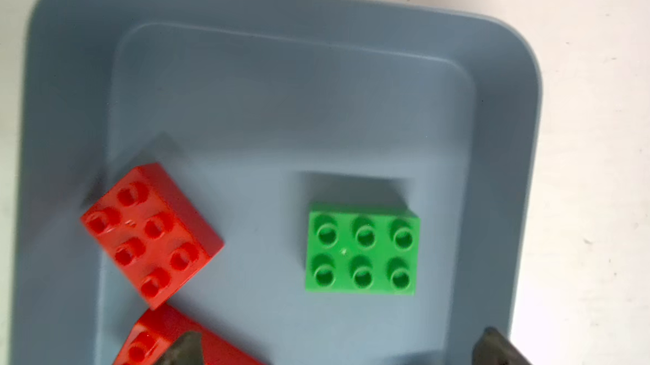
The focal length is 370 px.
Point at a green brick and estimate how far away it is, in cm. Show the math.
Position in the image: (361, 252)
Endpoints: (306, 246), (417, 255)
Apparent size = √((417 − 306)² + (255 − 246)²) = 111 px
Actual size ≈ 4.8 cm
Depth = focal length × actual size / apparent size = 370 × 4.8 / 111 = 16.0 cm
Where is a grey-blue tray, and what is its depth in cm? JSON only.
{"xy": [291, 98], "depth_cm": 17.4}
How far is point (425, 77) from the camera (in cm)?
17.7
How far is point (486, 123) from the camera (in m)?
0.172
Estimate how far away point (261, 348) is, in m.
0.181
